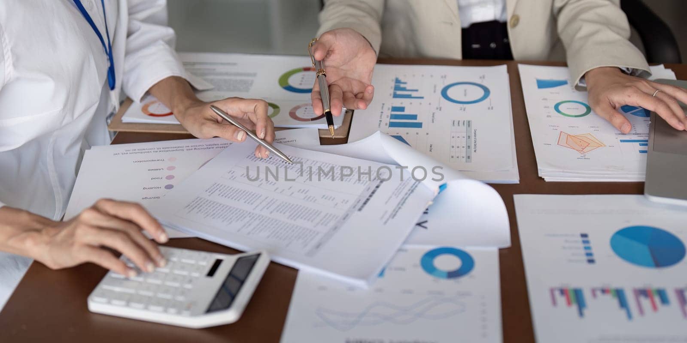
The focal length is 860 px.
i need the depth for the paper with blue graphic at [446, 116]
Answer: 110.6 centimeters.
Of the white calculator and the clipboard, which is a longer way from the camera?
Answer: The clipboard.
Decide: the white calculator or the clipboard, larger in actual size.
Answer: The clipboard.
